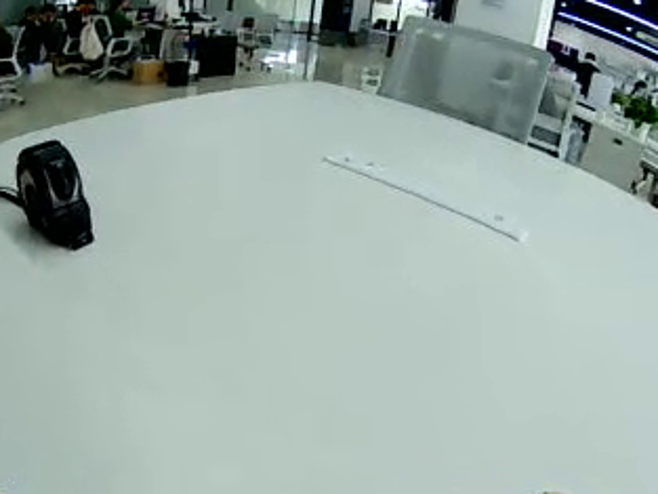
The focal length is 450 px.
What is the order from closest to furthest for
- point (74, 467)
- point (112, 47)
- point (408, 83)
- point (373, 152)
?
point (74, 467) → point (373, 152) → point (408, 83) → point (112, 47)

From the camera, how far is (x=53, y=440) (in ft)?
0.637

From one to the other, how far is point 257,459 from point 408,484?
86 millimetres

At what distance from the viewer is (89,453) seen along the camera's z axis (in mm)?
194

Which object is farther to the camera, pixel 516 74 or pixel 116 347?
pixel 516 74

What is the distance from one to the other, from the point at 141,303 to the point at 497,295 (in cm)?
31.6

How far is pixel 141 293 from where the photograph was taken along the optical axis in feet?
1.048

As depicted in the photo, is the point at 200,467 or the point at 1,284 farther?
the point at 1,284

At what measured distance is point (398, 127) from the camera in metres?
0.918

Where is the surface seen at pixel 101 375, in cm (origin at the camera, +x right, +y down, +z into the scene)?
(-14.0, 7.9, 24.4)

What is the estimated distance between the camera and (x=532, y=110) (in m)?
1.073

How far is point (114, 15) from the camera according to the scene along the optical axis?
4274 millimetres

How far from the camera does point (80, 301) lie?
29.8 cm

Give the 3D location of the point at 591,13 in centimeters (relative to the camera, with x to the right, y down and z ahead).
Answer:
(415.1, -362.3, 529.8)

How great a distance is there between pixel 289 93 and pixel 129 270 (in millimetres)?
828

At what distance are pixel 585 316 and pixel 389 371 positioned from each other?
251 mm

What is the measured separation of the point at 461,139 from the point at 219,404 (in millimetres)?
846

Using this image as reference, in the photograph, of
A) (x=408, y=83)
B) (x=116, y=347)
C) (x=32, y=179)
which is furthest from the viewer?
(x=408, y=83)

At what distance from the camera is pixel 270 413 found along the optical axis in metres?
0.247

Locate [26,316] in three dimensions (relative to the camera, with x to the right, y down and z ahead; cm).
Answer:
(-22.1, 4.7, 27.1)

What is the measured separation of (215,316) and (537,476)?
0.817ft

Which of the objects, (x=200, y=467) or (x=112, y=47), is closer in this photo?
(x=200, y=467)

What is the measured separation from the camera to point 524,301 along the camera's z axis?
1.329 feet
